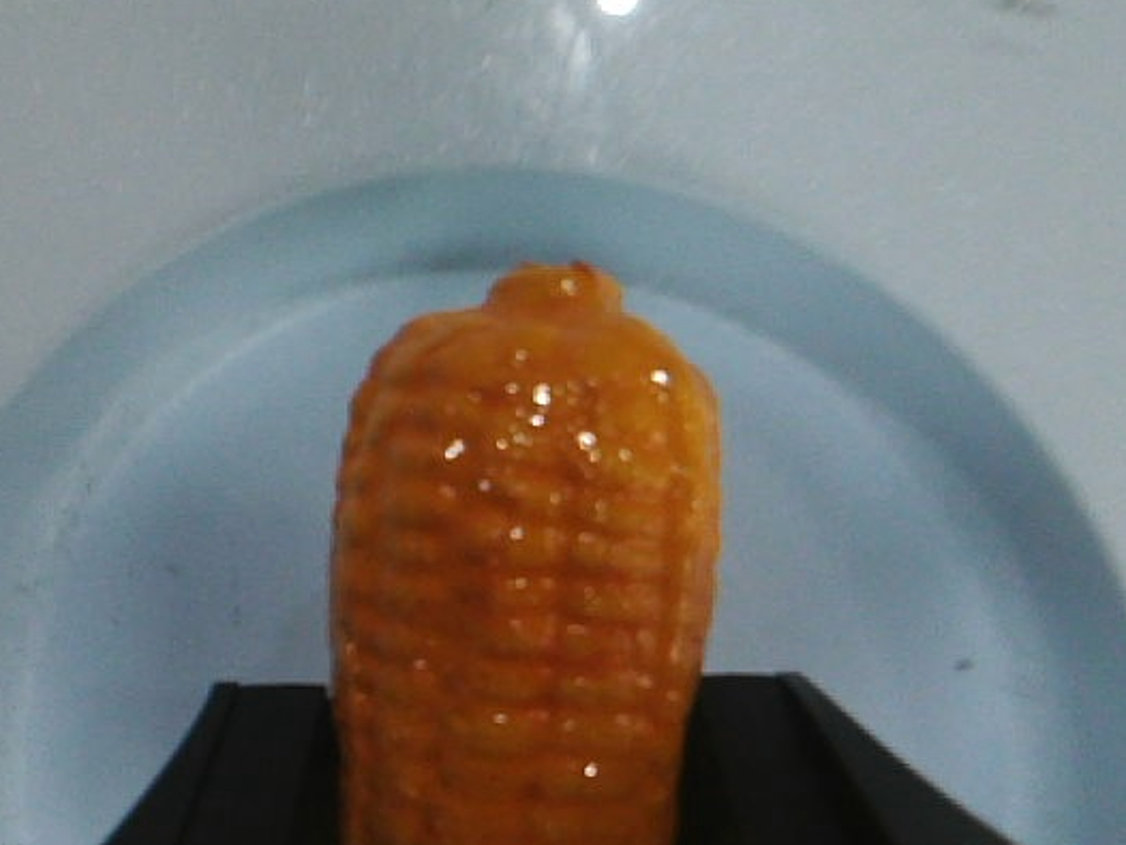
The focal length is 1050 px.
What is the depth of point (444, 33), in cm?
17.8
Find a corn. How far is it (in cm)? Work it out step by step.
Position in the image: (525, 523)
Opposite edges: (335, 636), (703, 643)
Apparent size = √((703 - 335)² + (643 - 636)²) = 368 px
Actual size ≈ 3.8 cm
Distance from the camera = focal length · actual size / apparent size = 1050 · 3.8 / 368 = 10.8 cm
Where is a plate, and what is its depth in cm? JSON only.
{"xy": [125, 548], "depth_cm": 16.7}
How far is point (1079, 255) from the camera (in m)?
0.173
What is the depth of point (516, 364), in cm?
10.3
